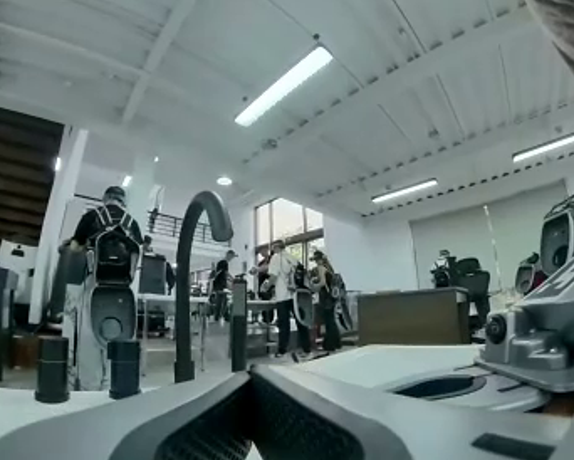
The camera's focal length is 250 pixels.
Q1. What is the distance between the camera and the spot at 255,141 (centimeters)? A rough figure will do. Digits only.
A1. 339

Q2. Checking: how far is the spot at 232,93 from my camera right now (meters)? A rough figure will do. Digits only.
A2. 2.51

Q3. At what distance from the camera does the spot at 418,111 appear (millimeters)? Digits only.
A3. 2870

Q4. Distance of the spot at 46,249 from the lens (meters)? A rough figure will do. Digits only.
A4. 1.94

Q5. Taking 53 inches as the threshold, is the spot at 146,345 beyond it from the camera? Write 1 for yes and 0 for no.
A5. 1

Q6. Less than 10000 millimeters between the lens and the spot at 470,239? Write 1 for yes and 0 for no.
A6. 1

